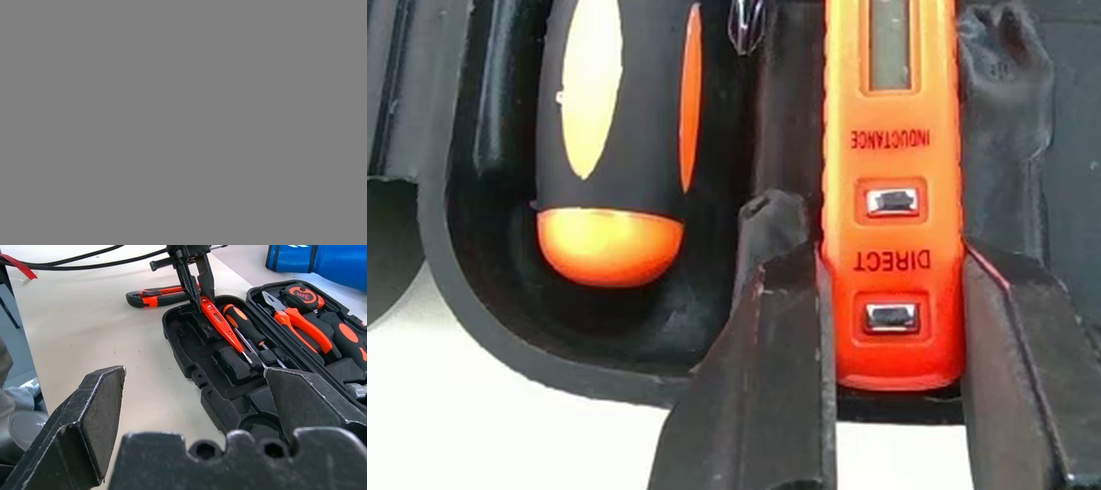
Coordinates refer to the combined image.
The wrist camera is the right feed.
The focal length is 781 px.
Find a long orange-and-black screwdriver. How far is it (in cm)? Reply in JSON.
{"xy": [613, 64], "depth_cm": 11.4}
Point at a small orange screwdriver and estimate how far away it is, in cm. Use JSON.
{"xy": [879, 84], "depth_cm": 9.3}
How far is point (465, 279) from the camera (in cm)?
10.6
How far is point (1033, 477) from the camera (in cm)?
6.3
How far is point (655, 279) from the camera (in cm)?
12.4
